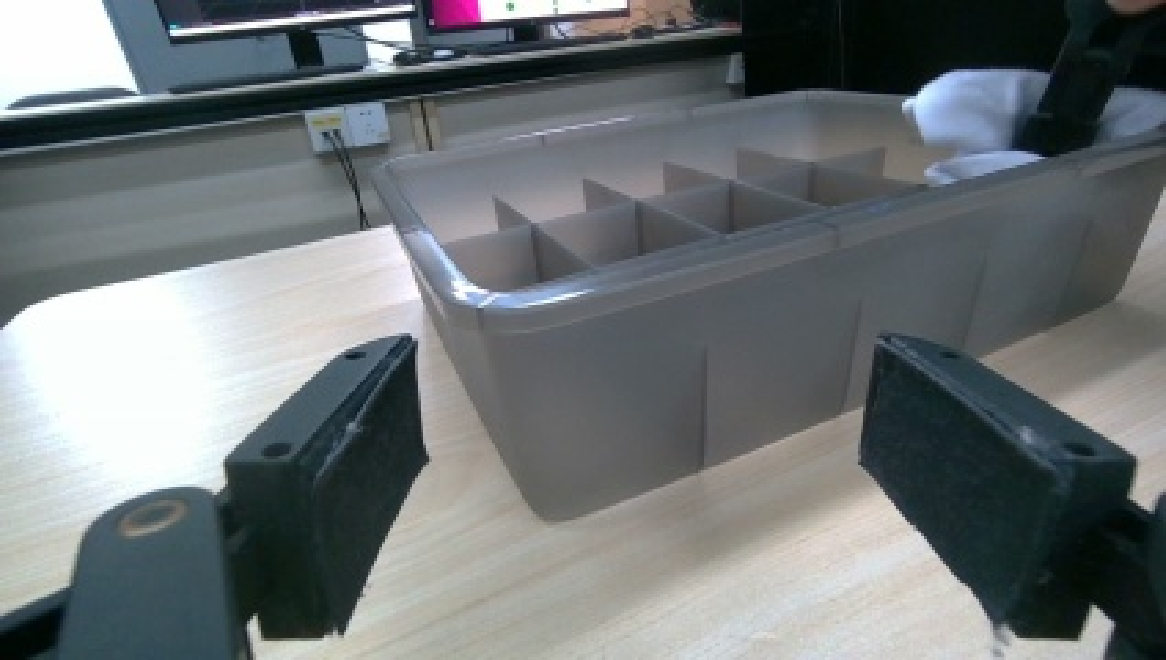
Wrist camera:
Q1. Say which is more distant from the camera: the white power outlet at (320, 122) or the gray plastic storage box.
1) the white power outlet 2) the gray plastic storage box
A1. 1)

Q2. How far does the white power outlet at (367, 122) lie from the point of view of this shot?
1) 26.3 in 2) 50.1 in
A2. 2)

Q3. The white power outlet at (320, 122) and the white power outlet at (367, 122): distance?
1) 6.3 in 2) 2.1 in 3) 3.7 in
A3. 3)

